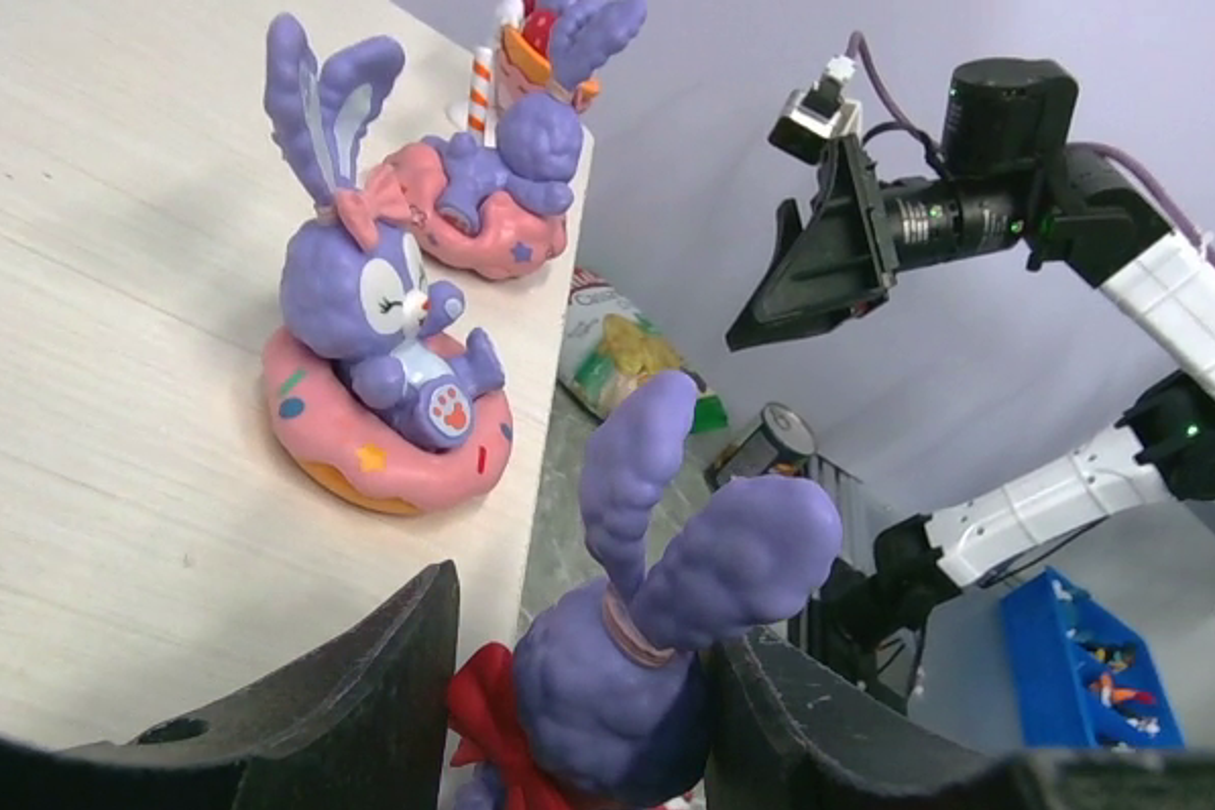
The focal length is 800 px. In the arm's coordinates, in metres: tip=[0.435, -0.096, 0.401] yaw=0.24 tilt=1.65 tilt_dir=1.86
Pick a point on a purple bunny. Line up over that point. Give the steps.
Purple bunny: pixel (625, 703)
Where the gripper would land: (496, 686)
Gap right in the picture ≈ 0.002 m
Gap up in the picture ≈ -0.031 m
Picture right, in the arm's axes = (cos(yaw), sin(yaw)) = (cos(0.24), sin(0.24)) = (0.971, 0.238)
Picture up, in the arm's axes = (-sin(yaw), cos(yaw)) = (-0.238, 0.971)
Move = gap right × picture right + gap up × picture up = 0.002 × (0.971, 0.238) + (-0.031) × (-0.238, 0.971) = (0.009, -0.030) m
New position = tip + move = (0.435, -0.096) + (0.009, -0.030) = (0.444, -0.126) m
Distance to move = √(0.009² + (-0.030)²) = 0.031 m
Lined up before moving (within 0.02 m)? 0.031 ≥ 0.02, so no
